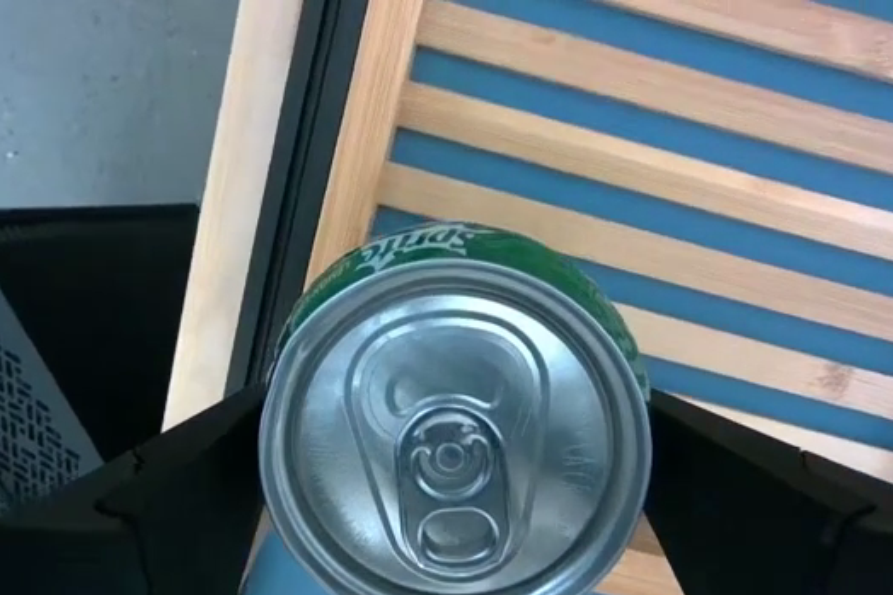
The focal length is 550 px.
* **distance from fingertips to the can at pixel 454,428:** 3.2 centimeters
